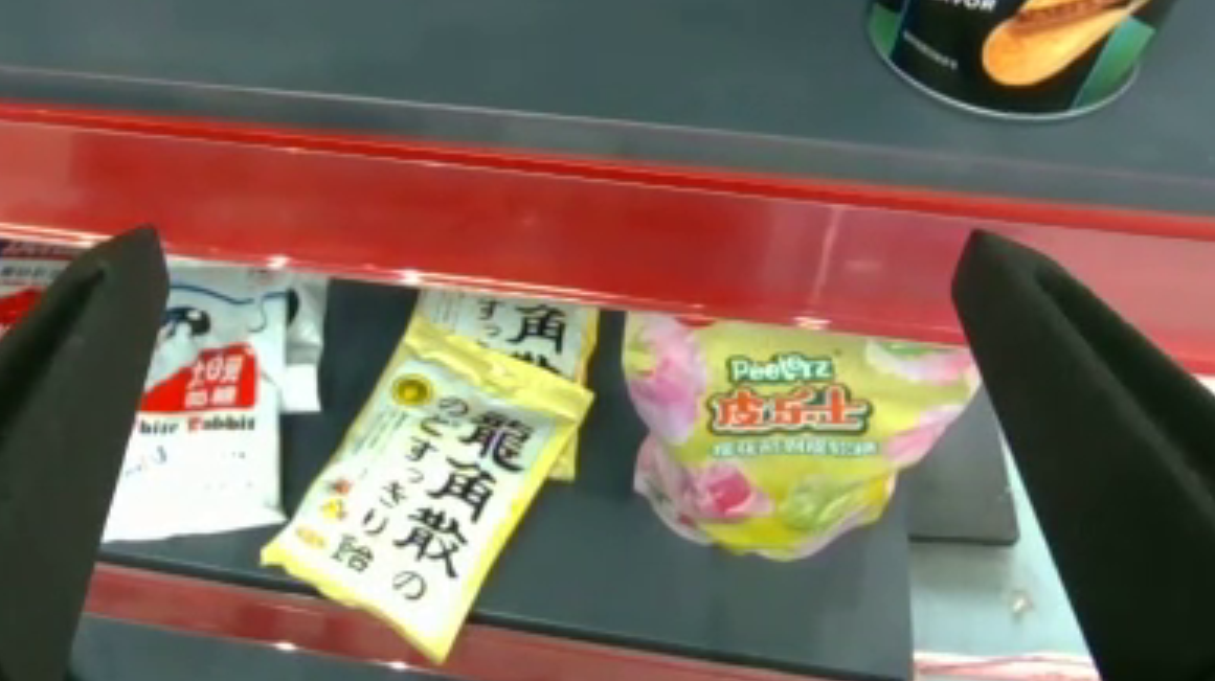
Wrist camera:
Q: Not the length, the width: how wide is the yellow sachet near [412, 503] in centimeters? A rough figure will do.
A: 13 centimeters
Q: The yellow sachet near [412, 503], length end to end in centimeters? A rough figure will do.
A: 19 centimeters
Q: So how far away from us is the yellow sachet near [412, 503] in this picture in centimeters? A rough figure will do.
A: 65 centimeters
